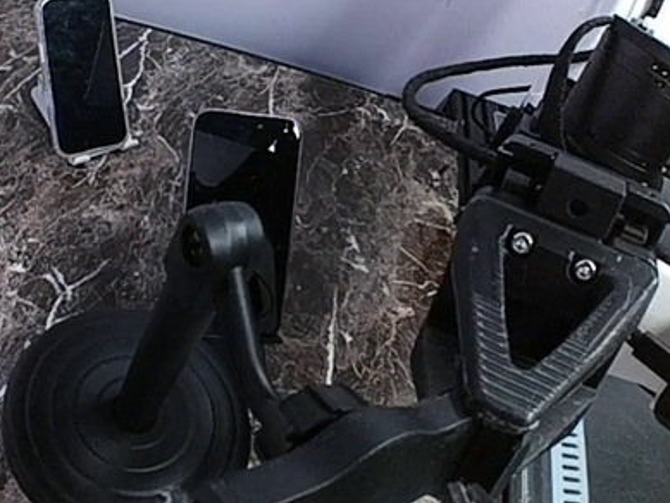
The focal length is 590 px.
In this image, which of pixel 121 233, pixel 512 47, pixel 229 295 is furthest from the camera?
pixel 512 47

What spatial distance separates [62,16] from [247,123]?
0.244 m

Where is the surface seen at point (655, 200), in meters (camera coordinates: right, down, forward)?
(0.110, -0.015, 0.181)

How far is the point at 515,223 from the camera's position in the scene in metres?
0.178

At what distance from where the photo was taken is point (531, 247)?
174 mm

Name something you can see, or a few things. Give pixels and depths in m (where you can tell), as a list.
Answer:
- black jointed plastic phone stand [357,450]: 0.111 m
- white cradle [43,100]

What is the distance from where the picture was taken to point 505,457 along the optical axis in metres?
0.130

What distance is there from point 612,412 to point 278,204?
377 mm

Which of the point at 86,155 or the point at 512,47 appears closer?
the point at 86,155

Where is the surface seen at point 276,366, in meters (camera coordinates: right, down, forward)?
(-0.045, 0.089, 0.451)

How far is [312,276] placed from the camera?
0.515m

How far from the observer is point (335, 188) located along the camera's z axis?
1.943ft

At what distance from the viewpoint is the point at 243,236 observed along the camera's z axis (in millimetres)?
143

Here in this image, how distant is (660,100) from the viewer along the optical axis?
0.708 feet

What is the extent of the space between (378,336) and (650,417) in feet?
0.960

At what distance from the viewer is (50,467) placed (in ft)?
0.714

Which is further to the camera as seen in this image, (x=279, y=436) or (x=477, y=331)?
(x=477, y=331)

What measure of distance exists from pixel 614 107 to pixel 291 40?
60.4 cm
